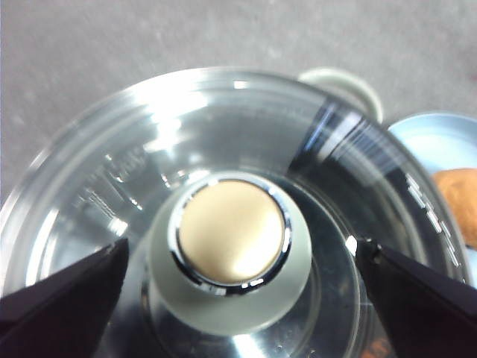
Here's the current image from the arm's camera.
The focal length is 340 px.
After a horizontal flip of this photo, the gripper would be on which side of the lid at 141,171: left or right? left
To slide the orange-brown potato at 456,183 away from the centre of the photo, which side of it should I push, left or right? left
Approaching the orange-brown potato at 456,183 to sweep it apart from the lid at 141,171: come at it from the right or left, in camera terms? left
